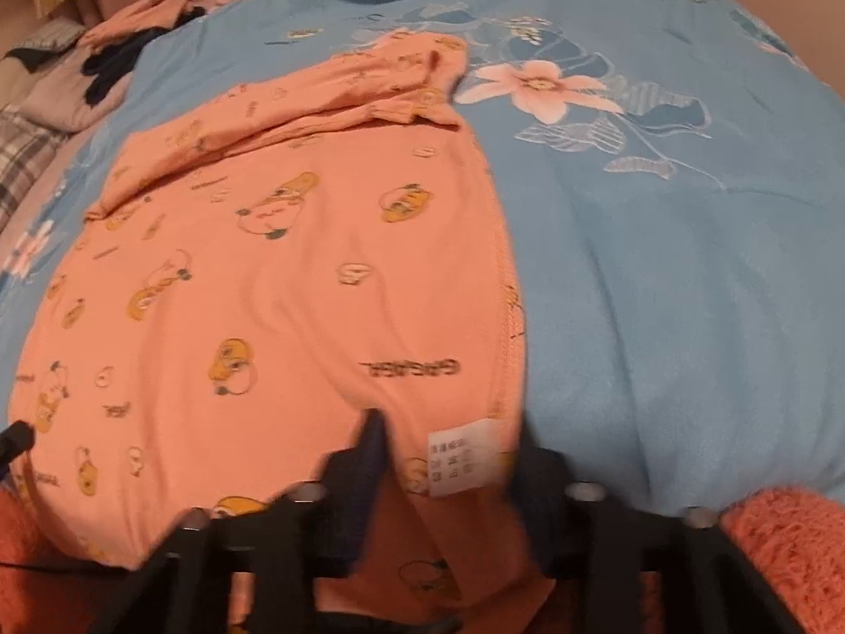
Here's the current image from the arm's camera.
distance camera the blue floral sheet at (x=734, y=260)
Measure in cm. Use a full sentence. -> The blue floral sheet at (x=734, y=260) is at a depth of 13.5 cm.
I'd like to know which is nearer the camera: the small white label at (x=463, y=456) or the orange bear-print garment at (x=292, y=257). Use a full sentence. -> Between the orange bear-print garment at (x=292, y=257) and the small white label at (x=463, y=456), the nearer to the camera turns out to be the small white label.
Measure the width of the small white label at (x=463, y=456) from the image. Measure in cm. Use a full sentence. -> To grasp the small white label at (x=463, y=456), the gripper must open about 2.0 cm.
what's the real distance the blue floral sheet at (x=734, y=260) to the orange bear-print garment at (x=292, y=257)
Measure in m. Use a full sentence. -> distance from the blue floral sheet at (x=734, y=260) to the orange bear-print garment at (x=292, y=257) is roughly 0.197 m
